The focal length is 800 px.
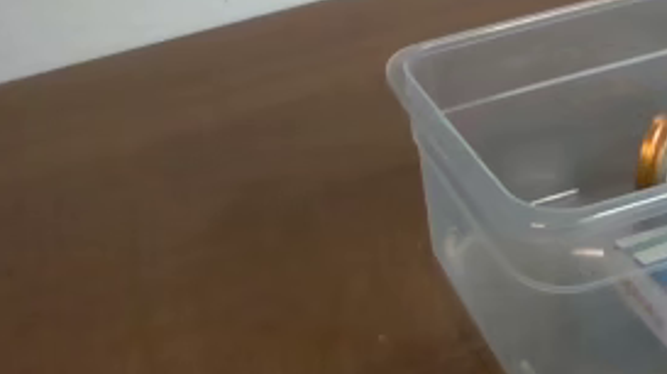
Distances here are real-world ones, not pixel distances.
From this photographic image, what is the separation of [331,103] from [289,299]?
0.176 meters

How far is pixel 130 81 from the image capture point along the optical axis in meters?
0.574

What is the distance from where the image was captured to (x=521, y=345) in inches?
11.60

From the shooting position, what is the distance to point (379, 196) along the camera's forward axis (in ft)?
1.406

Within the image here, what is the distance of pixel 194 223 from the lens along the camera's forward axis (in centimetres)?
42.8

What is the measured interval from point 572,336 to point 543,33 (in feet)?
0.438

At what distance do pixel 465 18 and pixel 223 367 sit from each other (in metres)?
0.354

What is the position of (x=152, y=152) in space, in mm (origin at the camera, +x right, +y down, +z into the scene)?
(-112, -22, 491)

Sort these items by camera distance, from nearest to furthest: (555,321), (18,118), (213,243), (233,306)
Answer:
(555,321) < (233,306) < (213,243) < (18,118)

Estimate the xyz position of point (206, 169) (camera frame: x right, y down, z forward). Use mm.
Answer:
(-75, -11, 468)

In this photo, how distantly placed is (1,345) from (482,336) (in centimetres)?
21.7

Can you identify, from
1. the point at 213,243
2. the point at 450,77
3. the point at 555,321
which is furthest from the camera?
the point at 213,243

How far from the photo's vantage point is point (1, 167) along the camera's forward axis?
50.0 centimetres

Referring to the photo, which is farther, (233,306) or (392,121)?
(392,121)

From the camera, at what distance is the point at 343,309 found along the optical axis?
0.364 m

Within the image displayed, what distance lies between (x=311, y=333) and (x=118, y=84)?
0.977ft

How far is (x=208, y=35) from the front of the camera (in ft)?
2.057

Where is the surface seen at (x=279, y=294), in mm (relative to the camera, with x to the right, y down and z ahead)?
(-25, 49, 376)

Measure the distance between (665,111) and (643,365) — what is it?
0.142 m

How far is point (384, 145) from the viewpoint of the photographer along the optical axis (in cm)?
46.8

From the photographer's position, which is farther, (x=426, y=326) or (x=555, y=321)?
(x=426, y=326)

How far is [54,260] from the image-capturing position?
417 millimetres

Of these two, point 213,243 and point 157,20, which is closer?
point 213,243
